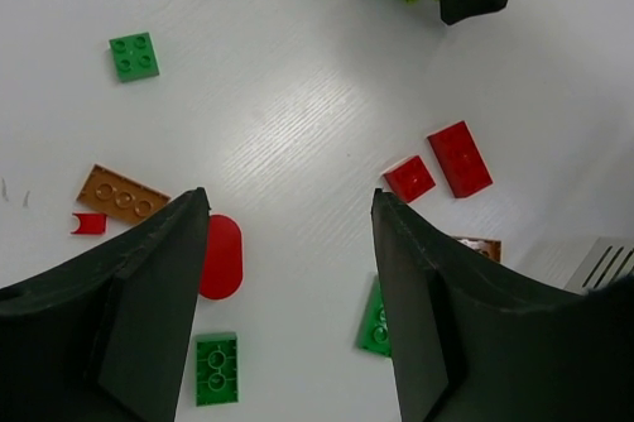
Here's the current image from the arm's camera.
With the camera turned upside down around its lens axis, which side of the red plastic brick near <461, 162> would the orange-brown plastic brick near <110, 193> be on, left or right?
Right.
Which side of the red plastic brick near <461, 162>, right or left in the camera view, faces away from the orange-brown plastic brick near <110, 193>?
Right.
If the left side of the image is trimmed away right up to the gripper, is the green brick near <217, 349> removed?
Yes.
Ranking the objects by how close they appear to the image's bottom edge, closest first, does the orange-brown plastic brick near <110, 193> rank above the green brick near <217, 349>?
No.
